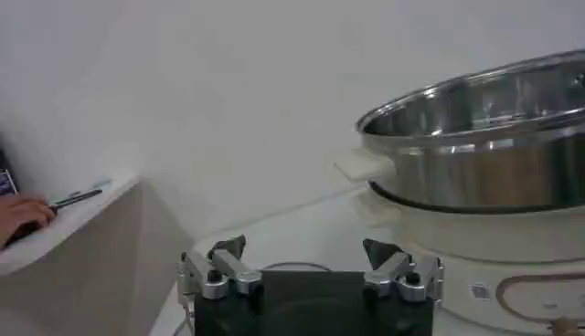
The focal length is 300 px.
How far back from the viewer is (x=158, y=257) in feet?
2.666

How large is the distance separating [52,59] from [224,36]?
1.266ft

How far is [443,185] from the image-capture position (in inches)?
10.09

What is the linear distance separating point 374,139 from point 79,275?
90.7cm

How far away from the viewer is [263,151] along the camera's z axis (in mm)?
726

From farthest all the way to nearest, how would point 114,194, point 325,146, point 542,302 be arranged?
1. point 325,146
2. point 114,194
3. point 542,302

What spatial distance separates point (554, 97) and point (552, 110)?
0.019 metres

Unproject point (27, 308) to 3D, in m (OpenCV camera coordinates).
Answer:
(-0.747, 0.398, 0.854)

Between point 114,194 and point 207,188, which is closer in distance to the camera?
point 114,194

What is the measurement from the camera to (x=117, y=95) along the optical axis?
2.246 feet

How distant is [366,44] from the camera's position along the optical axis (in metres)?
0.657

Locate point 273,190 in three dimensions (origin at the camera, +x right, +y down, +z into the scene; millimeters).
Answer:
(-42, 55, 757)

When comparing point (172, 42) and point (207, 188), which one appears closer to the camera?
point (172, 42)

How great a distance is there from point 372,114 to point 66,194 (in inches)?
30.16

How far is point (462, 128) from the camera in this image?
45.3cm

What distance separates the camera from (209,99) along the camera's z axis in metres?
0.689

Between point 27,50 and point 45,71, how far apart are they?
50mm

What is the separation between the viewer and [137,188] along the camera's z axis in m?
0.751

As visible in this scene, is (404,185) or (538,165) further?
(404,185)

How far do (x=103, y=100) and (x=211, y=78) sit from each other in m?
0.257

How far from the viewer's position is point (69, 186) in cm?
74.8

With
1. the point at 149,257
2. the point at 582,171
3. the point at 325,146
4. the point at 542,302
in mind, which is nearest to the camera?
the point at 582,171

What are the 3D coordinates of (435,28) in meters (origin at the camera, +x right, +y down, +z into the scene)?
(0.314, -0.303, 0.649)
